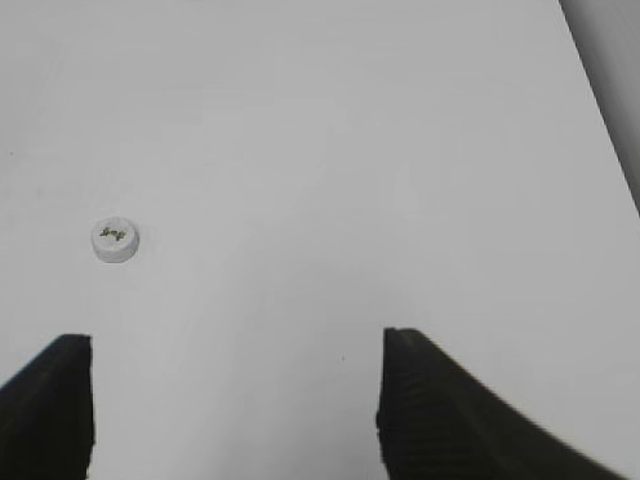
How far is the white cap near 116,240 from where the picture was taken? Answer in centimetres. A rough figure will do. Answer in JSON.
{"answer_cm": 41}
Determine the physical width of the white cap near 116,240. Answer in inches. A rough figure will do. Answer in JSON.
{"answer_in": 1}
